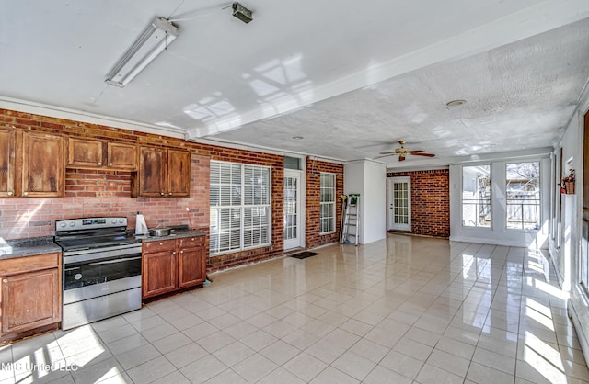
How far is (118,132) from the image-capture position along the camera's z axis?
412 cm

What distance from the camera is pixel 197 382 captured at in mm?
2252

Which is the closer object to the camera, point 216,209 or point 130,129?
point 130,129

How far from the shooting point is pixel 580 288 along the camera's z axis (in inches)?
117

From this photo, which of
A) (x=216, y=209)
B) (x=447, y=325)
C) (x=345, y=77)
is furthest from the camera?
(x=216, y=209)

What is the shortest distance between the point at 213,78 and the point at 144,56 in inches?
25.3

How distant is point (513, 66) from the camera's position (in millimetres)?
2326

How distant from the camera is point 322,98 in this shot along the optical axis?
2.90 m

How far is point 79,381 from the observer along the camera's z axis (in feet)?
7.44

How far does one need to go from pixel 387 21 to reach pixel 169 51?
1632 mm

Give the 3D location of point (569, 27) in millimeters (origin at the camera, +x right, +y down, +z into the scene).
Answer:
(1730, -1040, 1763)

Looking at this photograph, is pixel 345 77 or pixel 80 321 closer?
pixel 345 77

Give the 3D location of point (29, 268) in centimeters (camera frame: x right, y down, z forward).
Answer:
(-278, 81, 294)

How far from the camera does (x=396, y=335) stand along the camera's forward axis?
9.73 ft

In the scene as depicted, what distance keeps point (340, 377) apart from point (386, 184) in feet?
25.1

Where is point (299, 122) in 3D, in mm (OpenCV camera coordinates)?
(72, -994, 4004)

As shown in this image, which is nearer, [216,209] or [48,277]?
[48,277]

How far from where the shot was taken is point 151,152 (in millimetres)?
4191

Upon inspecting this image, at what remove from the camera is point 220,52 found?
221 centimetres

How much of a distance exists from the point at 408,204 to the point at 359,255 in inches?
174

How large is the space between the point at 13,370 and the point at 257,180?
4445 millimetres

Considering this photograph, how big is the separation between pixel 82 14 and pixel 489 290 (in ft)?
18.5

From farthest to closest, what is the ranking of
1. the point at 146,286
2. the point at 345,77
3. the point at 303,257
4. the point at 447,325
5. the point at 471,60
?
the point at 303,257
the point at 146,286
the point at 447,325
the point at 345,77
the point at 471,60
